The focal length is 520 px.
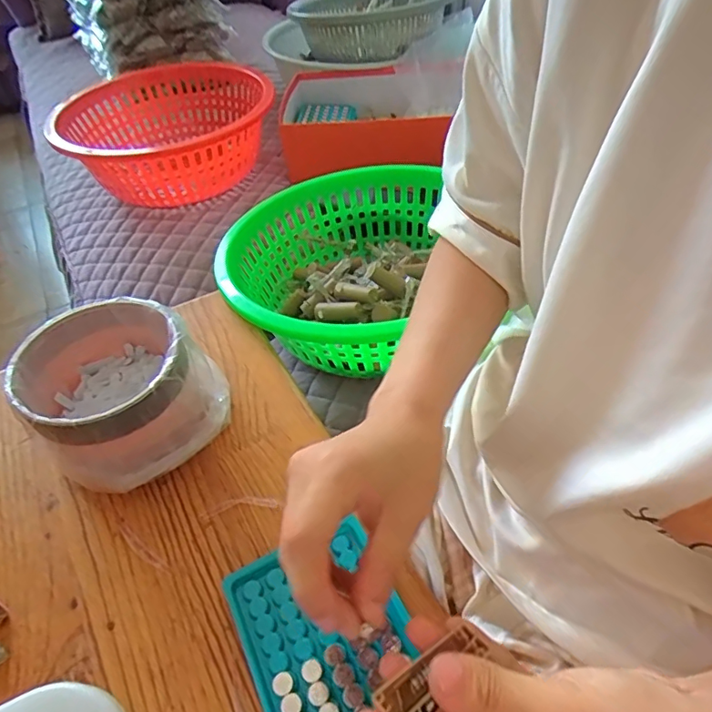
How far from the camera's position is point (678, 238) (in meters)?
0.205

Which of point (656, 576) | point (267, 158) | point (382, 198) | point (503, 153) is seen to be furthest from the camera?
point (267, 158)

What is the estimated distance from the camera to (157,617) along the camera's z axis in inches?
12.83

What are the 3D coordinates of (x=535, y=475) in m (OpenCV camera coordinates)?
(0.102, 0.068, 0.297)

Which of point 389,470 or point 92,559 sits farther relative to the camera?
point 92,559

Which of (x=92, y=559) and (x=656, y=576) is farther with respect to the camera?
(x=92, y=559)

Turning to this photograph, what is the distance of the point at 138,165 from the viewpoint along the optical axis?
67.5cm

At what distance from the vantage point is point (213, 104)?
873 mm

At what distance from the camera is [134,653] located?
0.312 meters

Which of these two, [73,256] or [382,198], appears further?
[73,256]

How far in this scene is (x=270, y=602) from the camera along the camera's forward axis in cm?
32.7

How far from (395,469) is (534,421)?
0.308ft

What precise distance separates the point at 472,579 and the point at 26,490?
0.327 m

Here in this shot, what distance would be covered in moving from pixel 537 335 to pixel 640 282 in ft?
0.184

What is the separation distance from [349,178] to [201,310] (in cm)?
27.7

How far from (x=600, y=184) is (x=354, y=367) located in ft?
1.081

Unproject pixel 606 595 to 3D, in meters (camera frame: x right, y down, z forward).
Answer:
(0.143, 0.137, 0.298)

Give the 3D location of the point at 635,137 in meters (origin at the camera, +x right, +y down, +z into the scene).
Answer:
(0.108, -0.085, 0.203)

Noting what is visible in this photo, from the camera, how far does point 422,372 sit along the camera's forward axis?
29.2 centimetres

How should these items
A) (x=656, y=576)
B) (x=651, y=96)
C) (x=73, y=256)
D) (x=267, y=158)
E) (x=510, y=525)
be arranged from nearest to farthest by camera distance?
(x=651, y=96)
(x=656, y=576)
(x=510, y=525)
(x=73, y=256)
(x=267, y=158)

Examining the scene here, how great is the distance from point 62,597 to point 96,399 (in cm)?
14.4

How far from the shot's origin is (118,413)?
0.334 metres

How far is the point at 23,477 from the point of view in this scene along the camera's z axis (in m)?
0.391
